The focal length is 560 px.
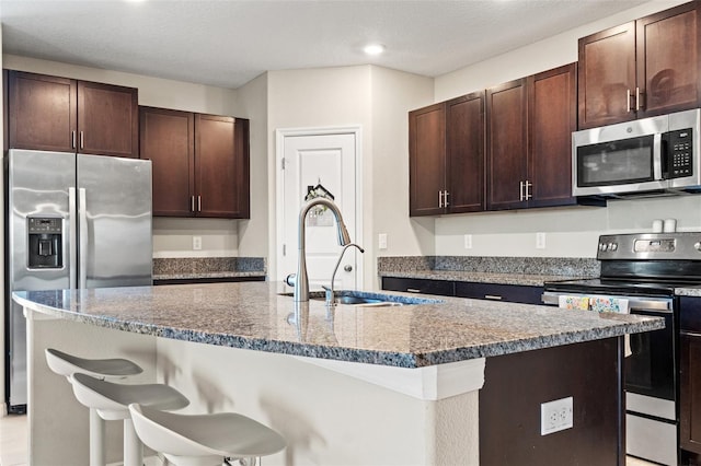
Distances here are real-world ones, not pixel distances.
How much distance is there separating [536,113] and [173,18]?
8.03 feet

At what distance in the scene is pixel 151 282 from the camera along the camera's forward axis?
13.7ft

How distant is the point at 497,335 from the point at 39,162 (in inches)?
139

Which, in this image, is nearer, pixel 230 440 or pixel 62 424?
pixel 230 440

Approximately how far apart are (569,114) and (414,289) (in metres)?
1.65

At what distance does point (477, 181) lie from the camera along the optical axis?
4.17 metres

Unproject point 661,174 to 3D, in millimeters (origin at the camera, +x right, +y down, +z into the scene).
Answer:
(1648, -311, 2969)

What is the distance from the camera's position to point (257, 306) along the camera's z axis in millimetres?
1866

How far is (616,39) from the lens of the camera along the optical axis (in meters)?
3.20

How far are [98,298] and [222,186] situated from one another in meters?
2.83

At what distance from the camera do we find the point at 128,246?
4047 mm

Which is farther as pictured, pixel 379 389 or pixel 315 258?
pixel 315 258

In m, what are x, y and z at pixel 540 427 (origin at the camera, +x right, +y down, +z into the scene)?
(0.48, 0.49, 1.42)

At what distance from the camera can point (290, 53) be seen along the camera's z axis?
13.9ft

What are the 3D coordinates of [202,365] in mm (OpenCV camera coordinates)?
(-601, 539, 2266)

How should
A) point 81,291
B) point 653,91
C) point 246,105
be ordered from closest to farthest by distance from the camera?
point 81,291, point 653,91, point 246,105

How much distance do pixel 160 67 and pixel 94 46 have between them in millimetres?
590

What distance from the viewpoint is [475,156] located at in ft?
13.7

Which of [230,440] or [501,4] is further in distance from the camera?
[501,4]

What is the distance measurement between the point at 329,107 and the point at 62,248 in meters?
2.24

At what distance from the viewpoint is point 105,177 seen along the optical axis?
3.97 m

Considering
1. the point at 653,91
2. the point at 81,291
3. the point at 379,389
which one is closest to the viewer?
the point at 379,389

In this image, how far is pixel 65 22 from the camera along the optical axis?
3.63 meters
